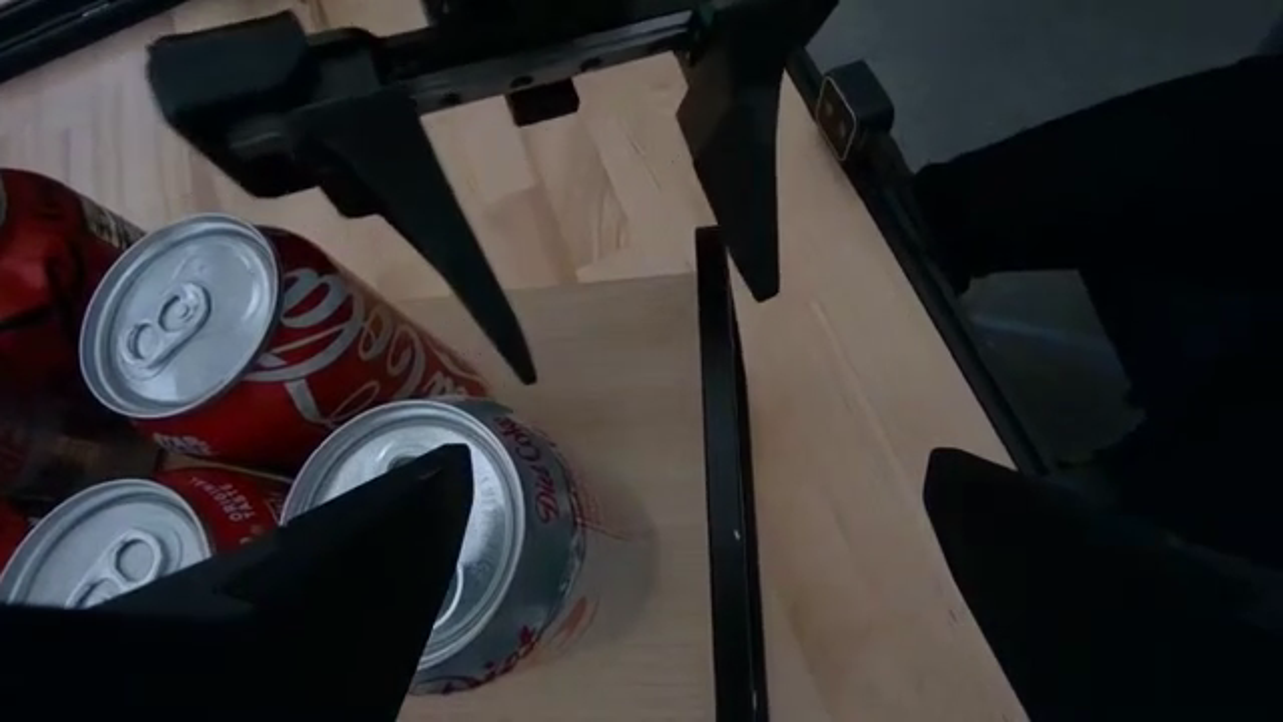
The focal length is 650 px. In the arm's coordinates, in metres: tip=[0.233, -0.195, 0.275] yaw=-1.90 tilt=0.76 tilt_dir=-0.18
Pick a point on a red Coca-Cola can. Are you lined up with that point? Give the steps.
Red Coca-Cola can: pixel (243, 343)
Spot straight below the gripper: (725, 552)
Error right in the picture ~ -0.106 m
Error up in the picture ~ 0.038 m
Picture right, in the arm's axes = (cos(yaw), sin(yaw)) = (cos(-1.90), sin(-1.90)) = (-0.323, -0.946)
Picture up, in the arm's axes = (-sin(yaw), cos(yaw)) = (0.946, -0.323)
Move = error right * picture right + error up * picture up = -0.106 * (-0.323, -0.946) + 0.038 * (0.946, -0.323) = (0.070, 0.088) m
Target = tip + move = (0.233, -0.195) + (0.070, 0.088) = (0.303, -0.107) m
Length of the move = sqrt(0.070**2 + 0.088**2) = 0.112 m
Lined up (within 0.02 m)? 0.112 >= 0.02, so no
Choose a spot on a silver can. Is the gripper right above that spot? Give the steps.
Silver can: pixel (506, 604)
Spot straight below the gripper: (725, 552)
Error right in the picture ~ -0.039 m
Error up in the picture ~ -0.019 m
Picture right, in the arm's axes = (cos(yaw), sin(yaw)) = (cos(-1.90), sin(-1.90)) = (-0.323, -0.946)
Picture up, in the arm's axes = (-sin(yaw), cos(yaw)) = (0.946, -0.323)
Move = error right * picture right + error up * picture up = -0.039 * (-0.323, -0.946) + (-0.019) * (0.946, -0.323) = (-0.005, 0.043) m
Target = tip + move = (0.233, -0.195) + (-0.005, 0.043) = (0.228, -0.152) m
Length of the move = sqrt((-0.005)**2 + 0.043**2) = 0.043 m
Lined up (within 0.02 m)? 0.043 >= 0.02, so no
